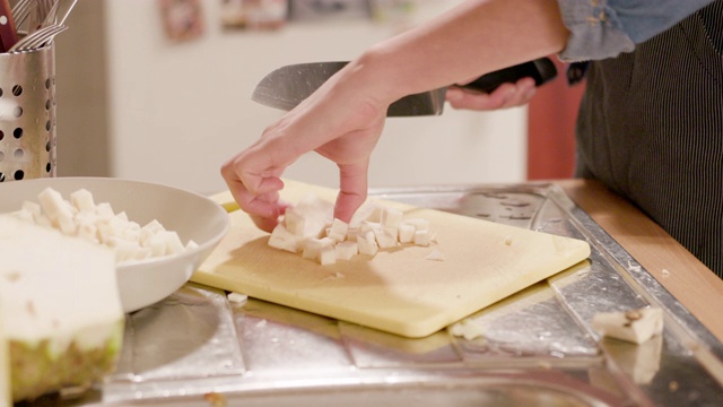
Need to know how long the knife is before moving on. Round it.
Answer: Approximately 0.3 m
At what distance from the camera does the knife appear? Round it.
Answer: Approximately 1.5 m
